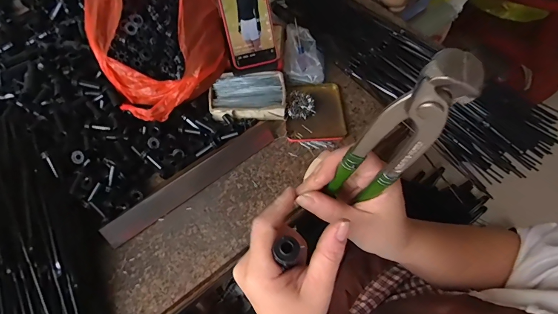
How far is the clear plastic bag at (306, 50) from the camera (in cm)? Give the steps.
Endpoints: (293, 23), (296, 84)
True size: about 11.4 cm
Size in pixels = sqrt((296 - 293)^2 + (84 - 23)^2) = 61 px
Focal length: about 320 px
Distance from the camera = focal length * true size / size in pixels = 320 * 11.4 / 61 = 59.8 cm
